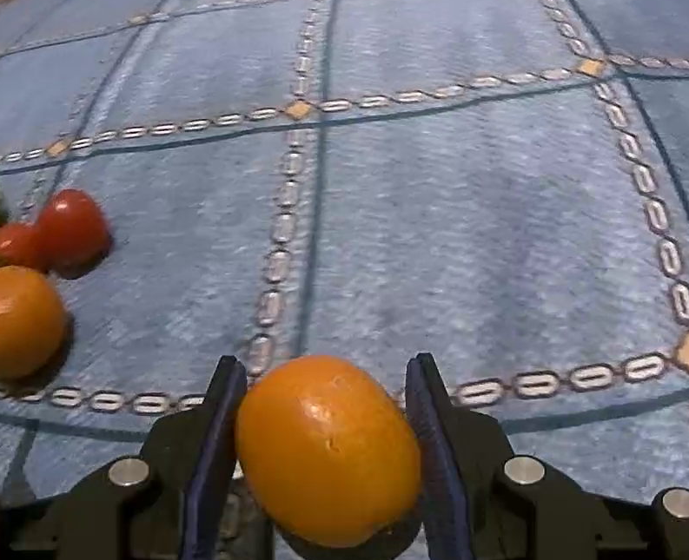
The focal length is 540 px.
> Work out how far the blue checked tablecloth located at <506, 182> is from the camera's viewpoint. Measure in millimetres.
The distance between the camera and the blue checked tablecloth located at <506, 182> comes out to 176 millimeters.
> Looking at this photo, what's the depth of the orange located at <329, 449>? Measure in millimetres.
From where the picture was taken, the orange located at <329, 449> is about 93 millimeters away.
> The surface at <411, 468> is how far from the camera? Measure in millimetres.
From the lens, the surface at <411, 468> is about 99 millimeters away.
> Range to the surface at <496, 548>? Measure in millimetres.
Relative to the camera, the surface at <496, 548> sits at a depth of 66 millimeters.
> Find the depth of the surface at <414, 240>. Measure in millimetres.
From the viewpoint of this photo, the surface at <414, 240> is 172 millimeters away.
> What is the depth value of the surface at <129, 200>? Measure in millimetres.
From the viewpoint of this photo, the surface at <129, 200> is 206 millimeters away.
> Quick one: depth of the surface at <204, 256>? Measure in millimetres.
As far as I can tell, the surface at <204, 256> is 183 millimeters from the camera.
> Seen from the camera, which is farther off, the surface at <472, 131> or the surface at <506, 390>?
In terms of distance to the camera, between the surface at <472, 131> and the surface at <506, 390> the larger belongs to the surface at <472, 131>.
